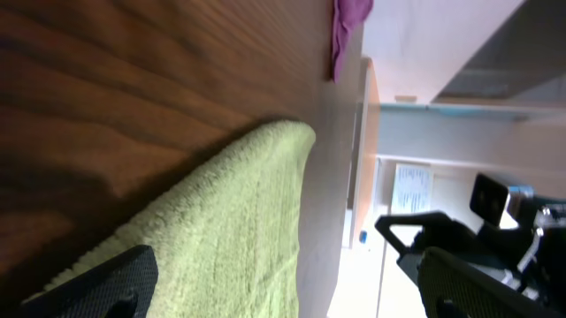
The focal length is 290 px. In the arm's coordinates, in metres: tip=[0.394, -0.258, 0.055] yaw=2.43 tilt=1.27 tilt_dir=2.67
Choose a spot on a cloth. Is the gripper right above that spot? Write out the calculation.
Cloth: at (217, 226)
Spot straight below the gripper: (137, 232)
Gap right in the picture ≈ 0.056 m
Gap up in the picture ≈ -0.023 m, ignoring height (the point only appears above the landing spot because of the viewpoint)
Picture right, in the arm's axes = (cos(yaw), sin(yaw)) = (cos(2.43), sin(2.43)) = (-0.757, 0.653)
Picture up, in the arm's axes = (-sin(yaw), cos(yaw)) = (-0.653, -0.757)
Move = gap right × picture right + gap up × picture up = 0.056 × (-0.757, 0.653) + (-0.023) × (-0.653, -0.757) = (-0.027, 0.054) m
New position = tip + move = (0.394, -0.258) + (-0.027, 0.054) = (0.367, -0.204) m
Length of the move = √((-0.027)² + 0.054²) = 0.060 m
Lined up (within 0.02 m)? 0.060 ≥ 0.02, so no
